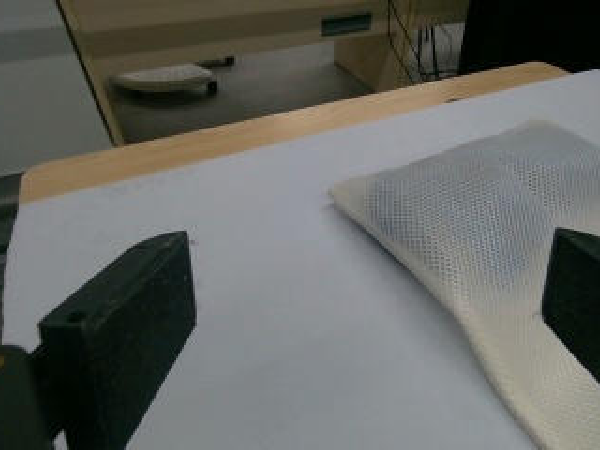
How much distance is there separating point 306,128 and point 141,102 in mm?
1492

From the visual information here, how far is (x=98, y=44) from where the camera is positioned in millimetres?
1200

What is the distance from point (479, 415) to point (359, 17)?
4.787 ft

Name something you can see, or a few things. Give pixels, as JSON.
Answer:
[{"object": "mesh bag", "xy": [509, 205]}]

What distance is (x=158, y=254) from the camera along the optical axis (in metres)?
0.086

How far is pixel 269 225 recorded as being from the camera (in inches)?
14.02

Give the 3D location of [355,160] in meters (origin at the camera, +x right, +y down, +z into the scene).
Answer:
(0.060, -0.069, 0.432)

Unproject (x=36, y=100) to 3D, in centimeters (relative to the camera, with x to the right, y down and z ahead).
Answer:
(-77.8, -36.9, 124.0)

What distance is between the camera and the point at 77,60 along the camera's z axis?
1.215 meters

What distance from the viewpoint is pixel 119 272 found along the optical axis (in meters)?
0.078

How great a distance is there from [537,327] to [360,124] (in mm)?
312

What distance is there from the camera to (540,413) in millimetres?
225

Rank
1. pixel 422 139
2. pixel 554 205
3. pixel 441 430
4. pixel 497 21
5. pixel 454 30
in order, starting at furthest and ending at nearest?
pixel 454 30 → pixel 497 21 → pixel 422 139 → pixel 554 205 → pixel 441 430

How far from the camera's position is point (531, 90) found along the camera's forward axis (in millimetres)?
562

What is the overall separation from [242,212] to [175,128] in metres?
1.356

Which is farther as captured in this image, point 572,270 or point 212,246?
point 212,246

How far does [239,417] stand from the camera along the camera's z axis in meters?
0.235

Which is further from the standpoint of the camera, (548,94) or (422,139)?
(548,94)
